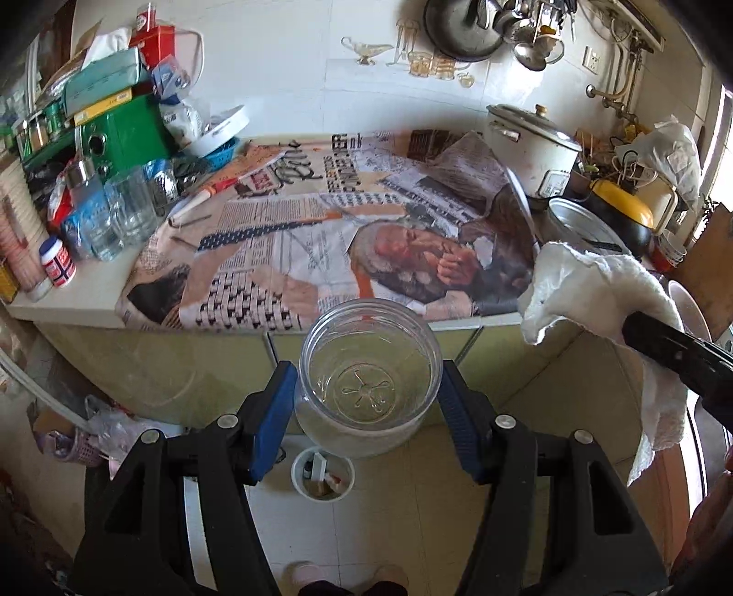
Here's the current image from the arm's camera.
please estimate depth for point column 283, row 463
I need it in cm. Answer in JSON.
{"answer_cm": 77.5}
please estimate depth for point column 243, row 94
I need it in cm. Answer in JSON.
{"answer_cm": 51.0}
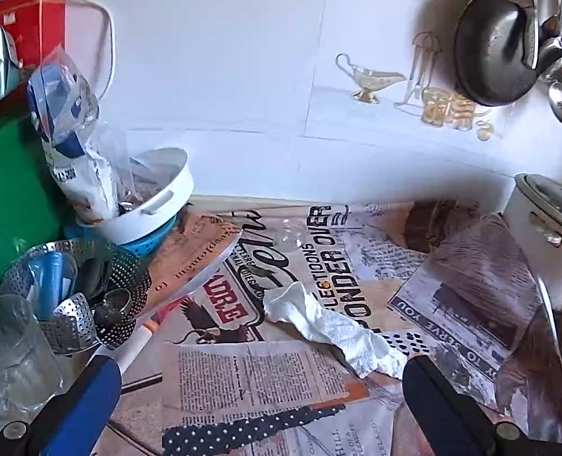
please estimate depth for point column 475, row 348
I need it in cm. Answer in JSON.
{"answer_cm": 41.4}
please estimate depth for point column 226, row 67
I need it in cm. Answer in JSON.
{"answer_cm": 46.5}
